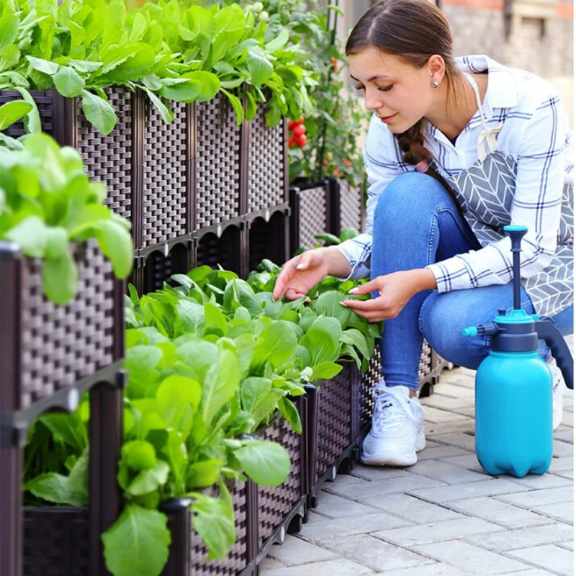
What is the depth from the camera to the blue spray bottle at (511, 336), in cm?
276.9
